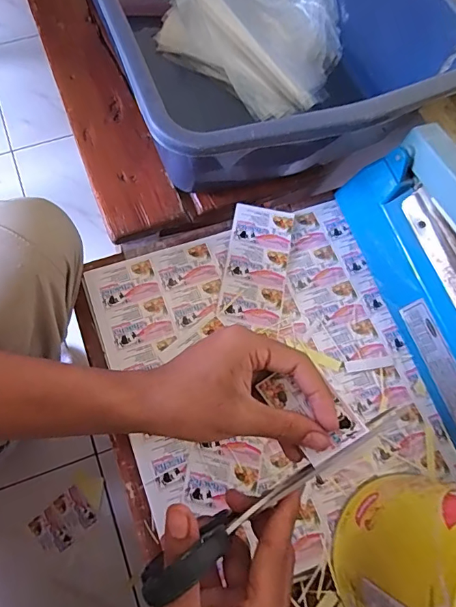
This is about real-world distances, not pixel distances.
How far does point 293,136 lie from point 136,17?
14.10 inches

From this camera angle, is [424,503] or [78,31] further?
[78,31]

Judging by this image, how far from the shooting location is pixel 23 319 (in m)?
0.351

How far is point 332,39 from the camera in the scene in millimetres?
618

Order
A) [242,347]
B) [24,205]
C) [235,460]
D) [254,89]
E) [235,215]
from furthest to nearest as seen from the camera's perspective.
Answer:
1. [254,89]
2. [235,215]
3. [235,460]
4. [24,205]
5. [242,347]

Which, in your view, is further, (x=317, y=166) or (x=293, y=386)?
(x=317, y=166)

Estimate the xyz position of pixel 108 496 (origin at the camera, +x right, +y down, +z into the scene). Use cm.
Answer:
(-18.9, 28.8, 67.6)

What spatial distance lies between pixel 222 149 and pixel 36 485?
1.876ft

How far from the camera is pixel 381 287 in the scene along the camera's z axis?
51.9 centimetres

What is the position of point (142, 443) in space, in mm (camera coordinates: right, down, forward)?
(-86, 130, 426)

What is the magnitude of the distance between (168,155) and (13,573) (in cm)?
61.5

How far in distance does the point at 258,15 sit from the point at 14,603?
88.2 centimetres

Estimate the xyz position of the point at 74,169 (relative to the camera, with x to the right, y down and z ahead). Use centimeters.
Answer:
(-31.1, -27.2, 82.5)

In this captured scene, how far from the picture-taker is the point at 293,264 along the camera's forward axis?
0.509 metres

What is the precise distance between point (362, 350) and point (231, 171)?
0.827 feet

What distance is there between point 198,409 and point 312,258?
10.75 inches

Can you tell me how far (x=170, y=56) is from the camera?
1.882 ft

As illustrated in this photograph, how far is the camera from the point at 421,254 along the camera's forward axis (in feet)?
1.536

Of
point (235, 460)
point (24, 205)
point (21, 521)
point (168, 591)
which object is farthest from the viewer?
point (21, 521)

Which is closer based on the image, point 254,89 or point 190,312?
point 190,312

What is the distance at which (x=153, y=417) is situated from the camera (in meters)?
0.299

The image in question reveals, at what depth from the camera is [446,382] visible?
0.464 meters

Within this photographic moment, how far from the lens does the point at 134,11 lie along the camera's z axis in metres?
0.573
